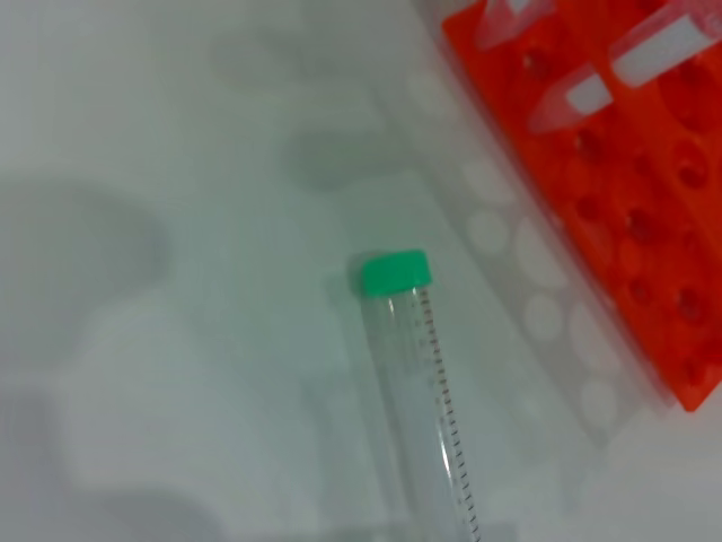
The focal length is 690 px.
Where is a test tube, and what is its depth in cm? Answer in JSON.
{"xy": [397, 279], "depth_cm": 20.0}
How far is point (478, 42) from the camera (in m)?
0.233
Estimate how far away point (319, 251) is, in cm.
20.6
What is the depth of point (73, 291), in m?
0.175
